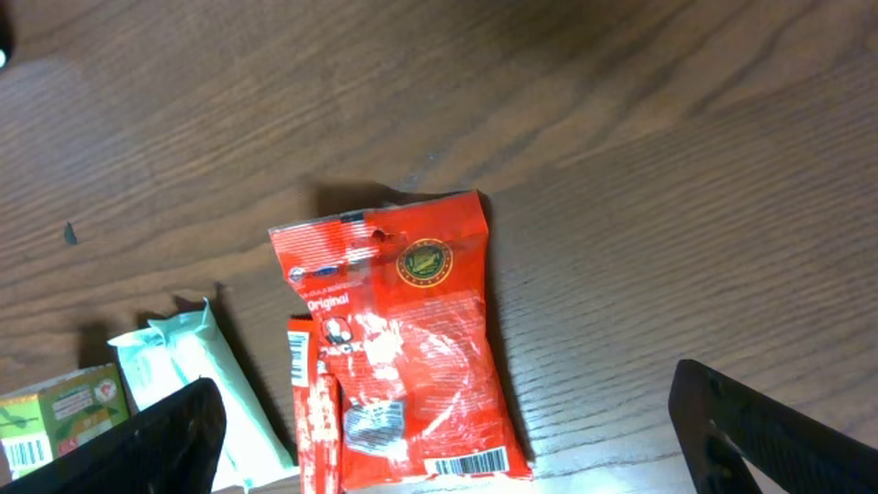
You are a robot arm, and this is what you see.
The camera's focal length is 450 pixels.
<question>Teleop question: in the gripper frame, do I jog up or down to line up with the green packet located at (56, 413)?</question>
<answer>Down.</answer>
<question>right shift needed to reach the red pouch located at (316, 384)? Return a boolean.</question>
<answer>False</answer>
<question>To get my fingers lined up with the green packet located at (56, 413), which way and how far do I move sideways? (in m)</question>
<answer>0.235 meters left.</answer>
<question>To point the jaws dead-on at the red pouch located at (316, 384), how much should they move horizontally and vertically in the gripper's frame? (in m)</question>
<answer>0.073 meters left, then 0.118 meters down.</answer>
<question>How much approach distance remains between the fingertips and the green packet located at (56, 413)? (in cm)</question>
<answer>13.1 centimeters.</answer>
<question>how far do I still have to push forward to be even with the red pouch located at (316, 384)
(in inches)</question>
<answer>About 5.4 inches.</answer>
